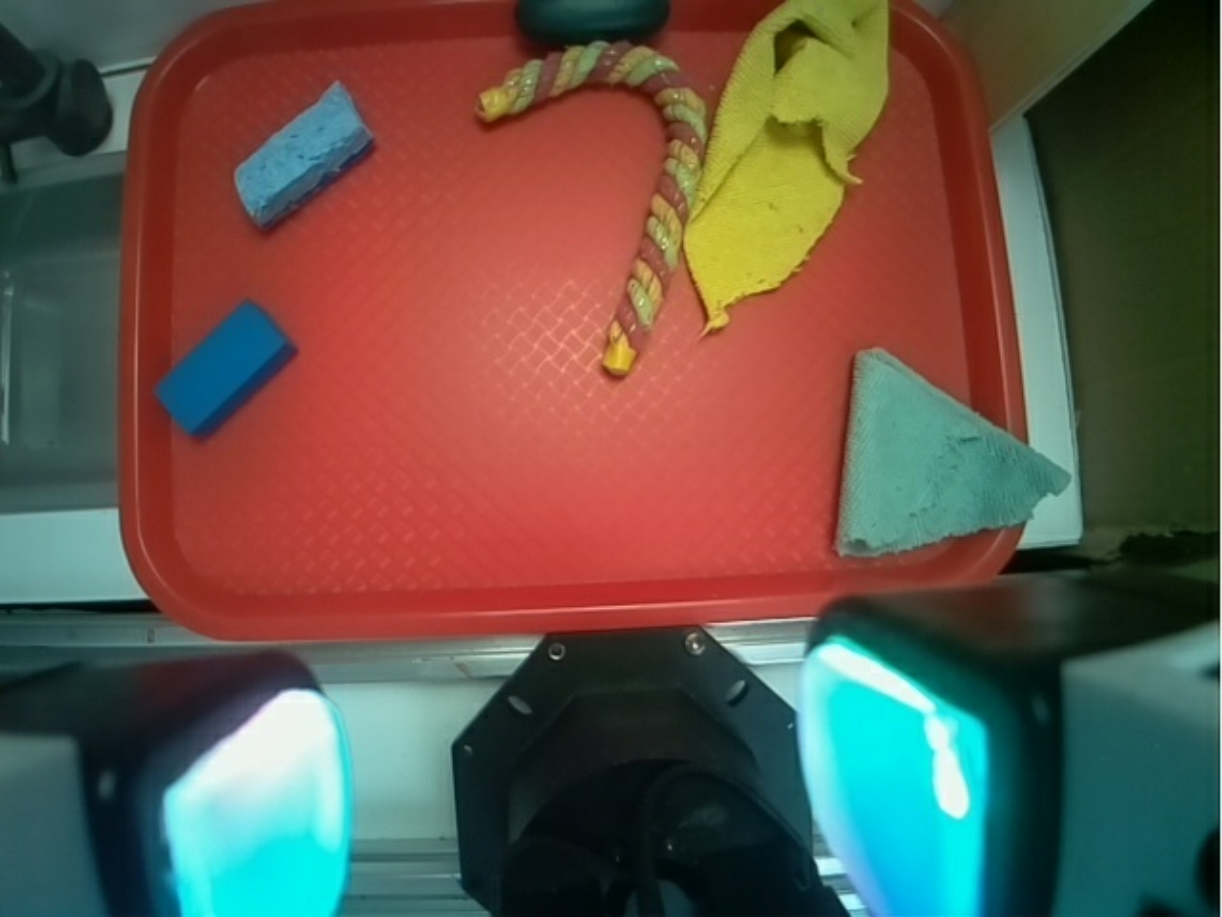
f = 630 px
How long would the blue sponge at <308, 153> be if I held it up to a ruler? About 0.064 m.
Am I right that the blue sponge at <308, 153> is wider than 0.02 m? Yes.
